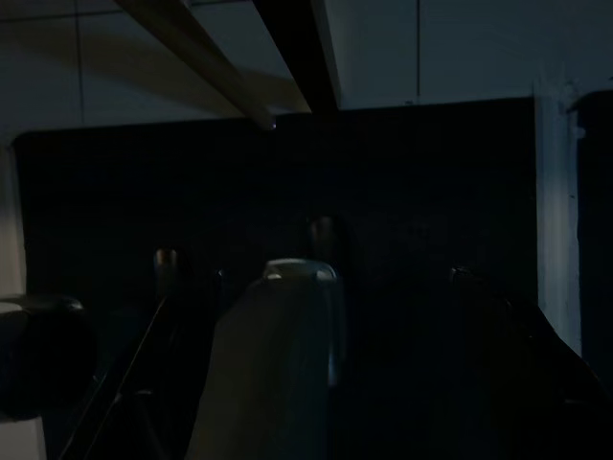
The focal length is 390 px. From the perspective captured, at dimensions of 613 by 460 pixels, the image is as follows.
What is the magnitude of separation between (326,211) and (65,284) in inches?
19.14

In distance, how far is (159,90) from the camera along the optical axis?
2.181ft

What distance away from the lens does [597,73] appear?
56.8 cm

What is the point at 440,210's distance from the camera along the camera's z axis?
60.0 centimetres

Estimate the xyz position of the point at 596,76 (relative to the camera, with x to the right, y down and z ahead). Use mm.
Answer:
(431, -221, 568)

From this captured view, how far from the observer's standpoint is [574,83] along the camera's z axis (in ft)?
1.878

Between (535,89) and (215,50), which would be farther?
(535,89)

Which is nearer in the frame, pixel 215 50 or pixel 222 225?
pixel 215 50

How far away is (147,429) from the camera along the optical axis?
67mm

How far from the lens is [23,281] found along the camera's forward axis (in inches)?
27.96

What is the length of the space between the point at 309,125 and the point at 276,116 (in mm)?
57

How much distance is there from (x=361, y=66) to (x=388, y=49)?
4.9cm

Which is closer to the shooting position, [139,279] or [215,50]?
[215,50]

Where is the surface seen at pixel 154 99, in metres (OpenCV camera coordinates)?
(-0.261, -0.219, 0.667)

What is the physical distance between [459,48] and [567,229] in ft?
1.056

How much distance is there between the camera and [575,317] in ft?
1.901

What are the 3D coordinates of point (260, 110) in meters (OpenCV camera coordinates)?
(-0.066, -0.169, 0.569)

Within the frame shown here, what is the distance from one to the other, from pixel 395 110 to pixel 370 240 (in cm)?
20.8

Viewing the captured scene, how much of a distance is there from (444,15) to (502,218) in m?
0.327

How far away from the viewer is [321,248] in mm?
625

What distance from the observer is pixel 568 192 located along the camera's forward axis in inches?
22.64
